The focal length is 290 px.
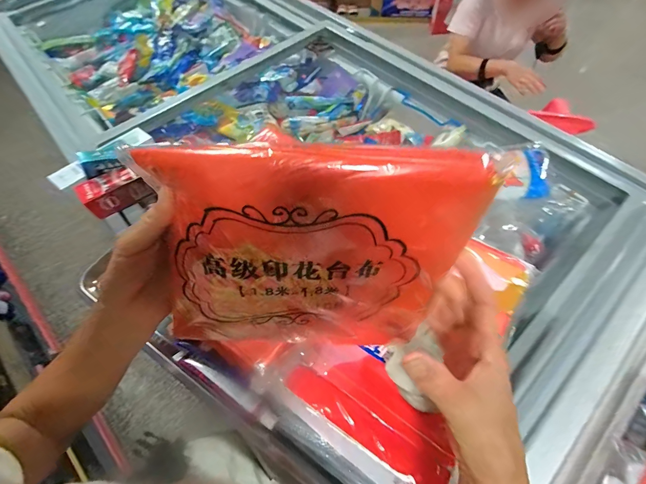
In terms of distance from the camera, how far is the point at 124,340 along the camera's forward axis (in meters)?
0.254

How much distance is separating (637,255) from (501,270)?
273 mm

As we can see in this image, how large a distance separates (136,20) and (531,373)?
148.3cm

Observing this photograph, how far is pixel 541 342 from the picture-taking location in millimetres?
402

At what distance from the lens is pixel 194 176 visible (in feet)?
0.599

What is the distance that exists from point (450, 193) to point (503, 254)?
0.971ft

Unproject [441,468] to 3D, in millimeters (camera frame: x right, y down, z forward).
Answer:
(123, 236, 303)

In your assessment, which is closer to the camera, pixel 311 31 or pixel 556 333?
pixel 556 333

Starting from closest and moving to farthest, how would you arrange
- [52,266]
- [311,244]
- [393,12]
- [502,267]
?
1. [311,244]
2. [502,267]
3. [52,266]
4. [393,12]

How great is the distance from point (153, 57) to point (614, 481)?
4.395 ft

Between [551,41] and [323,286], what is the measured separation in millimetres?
1371

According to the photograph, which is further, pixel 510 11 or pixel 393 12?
pixel 393 12

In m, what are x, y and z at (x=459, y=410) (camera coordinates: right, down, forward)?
(0.087, 0.107, 0.185)

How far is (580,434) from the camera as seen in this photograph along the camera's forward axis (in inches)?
15.61

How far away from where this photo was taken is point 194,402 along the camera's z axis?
44.03 inches

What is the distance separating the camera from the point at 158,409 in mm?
1113

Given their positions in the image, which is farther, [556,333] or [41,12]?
[41,12]

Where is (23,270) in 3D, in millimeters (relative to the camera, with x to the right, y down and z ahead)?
(-1432, 138, 1388)

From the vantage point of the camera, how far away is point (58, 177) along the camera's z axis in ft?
1.686

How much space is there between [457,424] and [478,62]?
126.7 centimetres

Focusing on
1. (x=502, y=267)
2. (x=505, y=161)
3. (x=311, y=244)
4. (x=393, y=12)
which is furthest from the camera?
(x=393, y=12)

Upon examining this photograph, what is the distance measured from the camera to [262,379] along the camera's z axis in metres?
0.352

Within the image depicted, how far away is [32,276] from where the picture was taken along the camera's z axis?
1.381 metres
